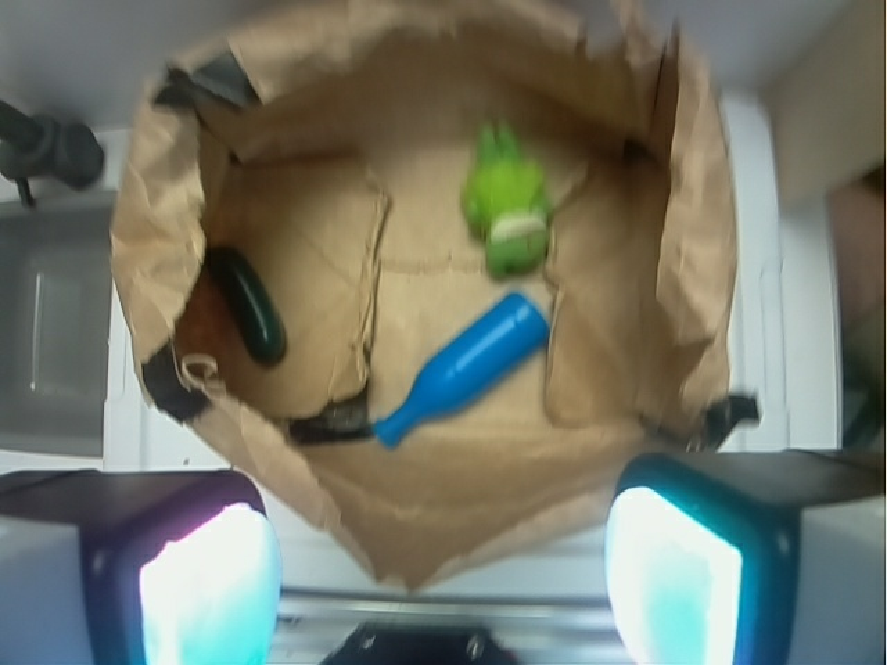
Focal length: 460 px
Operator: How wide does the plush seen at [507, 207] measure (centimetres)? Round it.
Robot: 5 centimetres
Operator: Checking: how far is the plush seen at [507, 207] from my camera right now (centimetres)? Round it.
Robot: 25 centimetres
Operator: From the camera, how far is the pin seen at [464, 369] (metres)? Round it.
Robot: 0.25 metres
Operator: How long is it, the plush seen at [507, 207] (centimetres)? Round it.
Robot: 9 centimetres
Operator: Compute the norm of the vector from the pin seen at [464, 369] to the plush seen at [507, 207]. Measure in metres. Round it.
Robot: 0.09 metres
